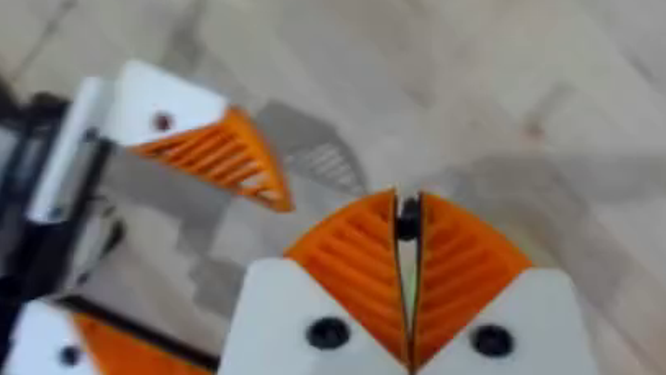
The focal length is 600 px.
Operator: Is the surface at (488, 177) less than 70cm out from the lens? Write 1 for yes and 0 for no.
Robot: 1
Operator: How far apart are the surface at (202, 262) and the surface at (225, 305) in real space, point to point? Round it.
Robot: 4cm.
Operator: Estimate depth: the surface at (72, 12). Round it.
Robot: 49cm.
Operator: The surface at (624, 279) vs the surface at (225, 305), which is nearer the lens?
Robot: The surface at (624, 279).
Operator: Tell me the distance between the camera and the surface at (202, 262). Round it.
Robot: 48cm.
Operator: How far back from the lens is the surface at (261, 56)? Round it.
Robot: 46cm.
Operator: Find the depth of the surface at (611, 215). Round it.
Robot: 41cm.
